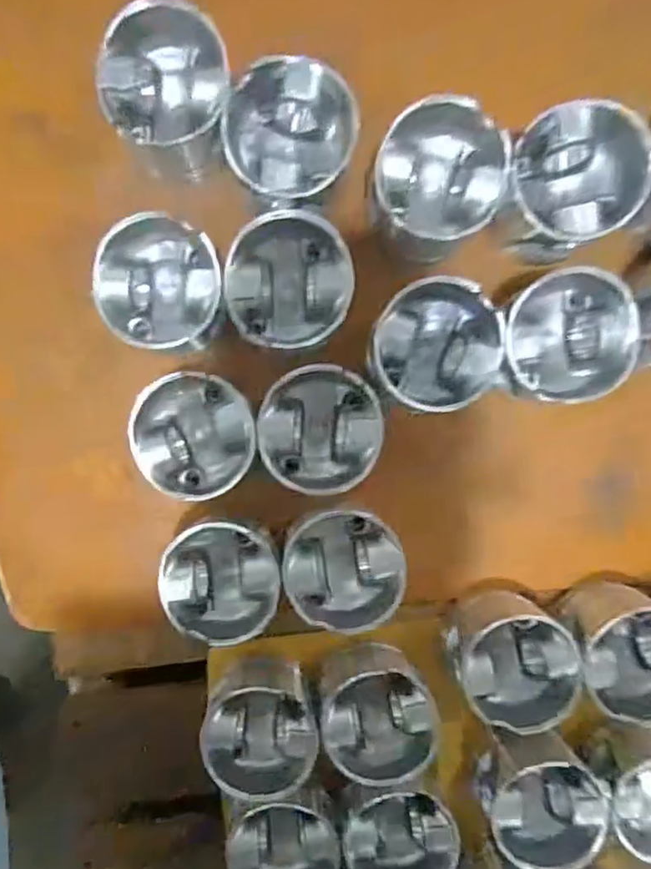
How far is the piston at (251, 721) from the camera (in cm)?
48.9
